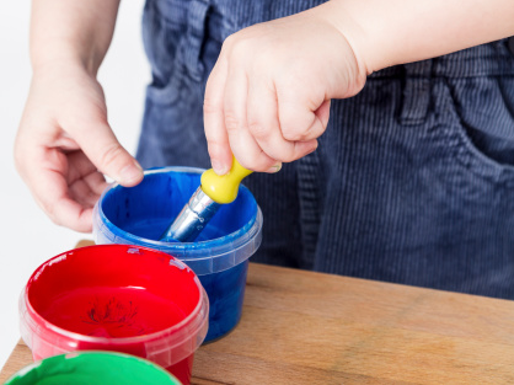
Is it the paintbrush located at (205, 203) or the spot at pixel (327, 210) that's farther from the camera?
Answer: The spot at pixel (327, 210)
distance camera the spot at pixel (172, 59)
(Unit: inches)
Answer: Approximately 26.3 in
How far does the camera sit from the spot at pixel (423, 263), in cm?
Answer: Approximately 64.9 cm
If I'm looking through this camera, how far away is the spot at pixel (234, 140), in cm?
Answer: Approximately 50.1 cm
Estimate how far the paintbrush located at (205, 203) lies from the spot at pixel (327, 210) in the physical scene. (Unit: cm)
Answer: Approximately 14.4 cm
